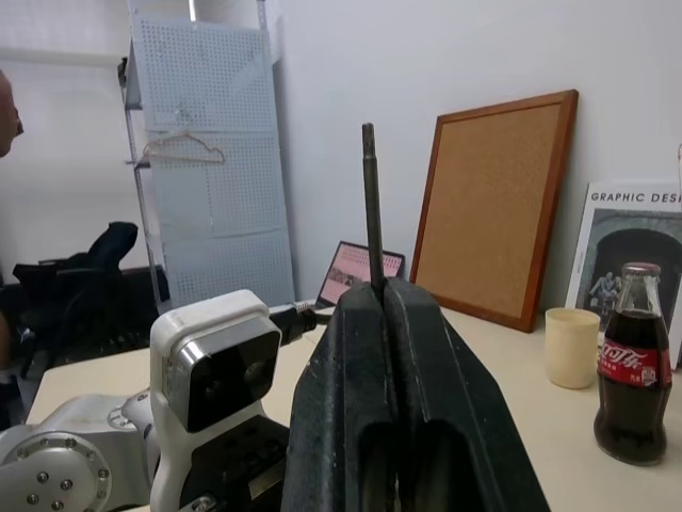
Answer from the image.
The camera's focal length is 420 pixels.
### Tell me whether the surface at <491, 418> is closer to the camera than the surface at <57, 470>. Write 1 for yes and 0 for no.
1

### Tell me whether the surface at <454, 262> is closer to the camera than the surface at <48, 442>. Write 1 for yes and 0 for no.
0

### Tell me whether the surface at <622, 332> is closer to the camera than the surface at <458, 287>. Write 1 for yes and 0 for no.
1

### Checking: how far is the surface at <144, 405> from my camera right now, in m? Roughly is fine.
0.22 m

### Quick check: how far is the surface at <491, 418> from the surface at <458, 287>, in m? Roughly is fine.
0.77 m

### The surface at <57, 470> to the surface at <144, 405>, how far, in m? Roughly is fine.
0.05 m

